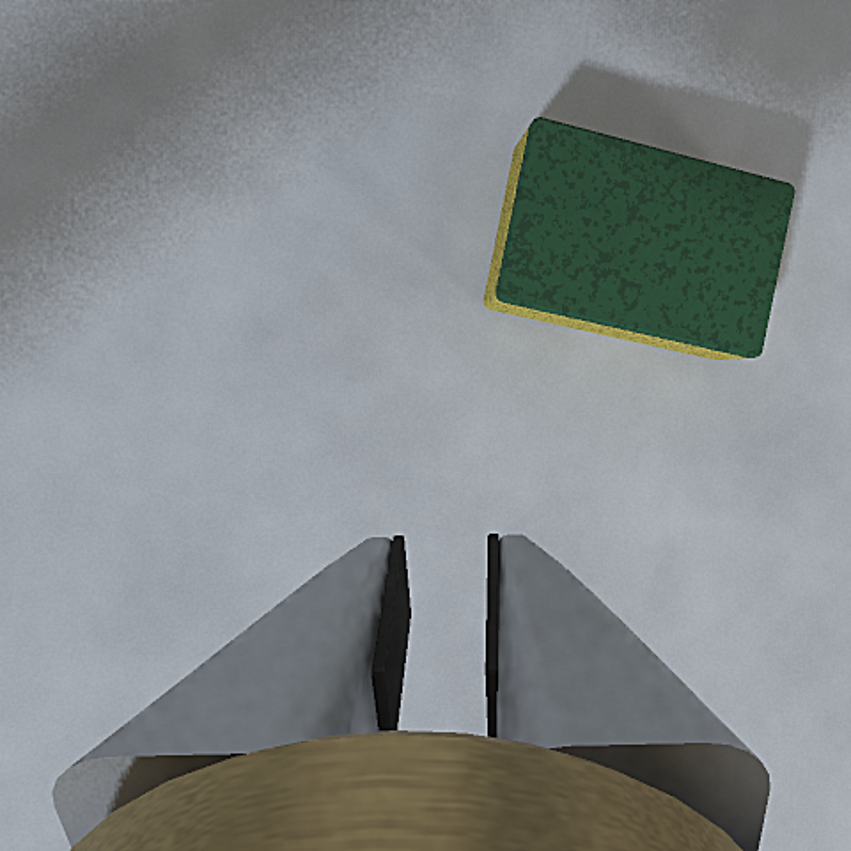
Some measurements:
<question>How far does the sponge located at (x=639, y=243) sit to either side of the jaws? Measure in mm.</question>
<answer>50 mm right or so.</answer>
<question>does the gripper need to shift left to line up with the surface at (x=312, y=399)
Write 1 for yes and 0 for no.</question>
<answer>1</answer>
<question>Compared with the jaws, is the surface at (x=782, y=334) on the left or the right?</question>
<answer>I'd say right.</answer>
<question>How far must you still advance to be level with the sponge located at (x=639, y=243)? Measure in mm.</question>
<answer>166 mm forward.</answer>
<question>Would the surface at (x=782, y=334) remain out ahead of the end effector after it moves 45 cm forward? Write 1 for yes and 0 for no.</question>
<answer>0</answer>
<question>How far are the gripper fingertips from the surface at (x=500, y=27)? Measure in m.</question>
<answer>Something like 0.232 m.</answer>
